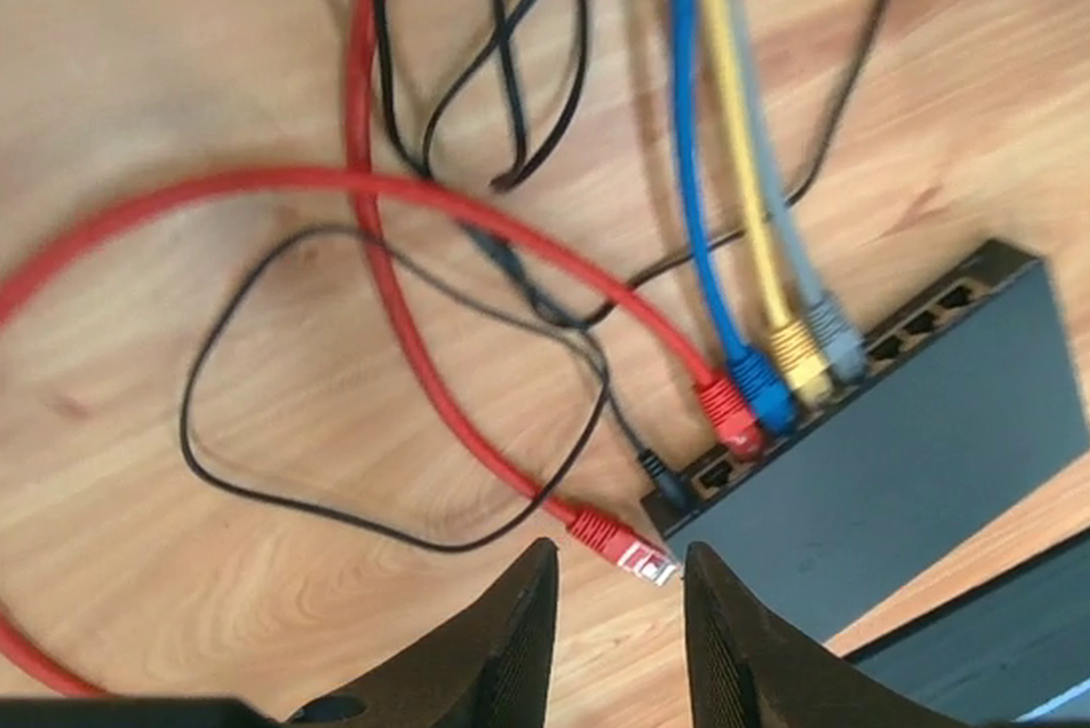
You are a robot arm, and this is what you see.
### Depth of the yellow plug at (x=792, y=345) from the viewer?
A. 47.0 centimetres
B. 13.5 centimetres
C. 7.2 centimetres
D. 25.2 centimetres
D

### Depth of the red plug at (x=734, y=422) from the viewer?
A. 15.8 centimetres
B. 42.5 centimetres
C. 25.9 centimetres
C

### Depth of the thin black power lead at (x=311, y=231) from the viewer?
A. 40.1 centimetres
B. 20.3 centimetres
B

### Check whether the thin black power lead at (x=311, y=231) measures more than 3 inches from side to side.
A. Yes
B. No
A

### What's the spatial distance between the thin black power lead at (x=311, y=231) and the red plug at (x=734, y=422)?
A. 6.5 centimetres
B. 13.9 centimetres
B

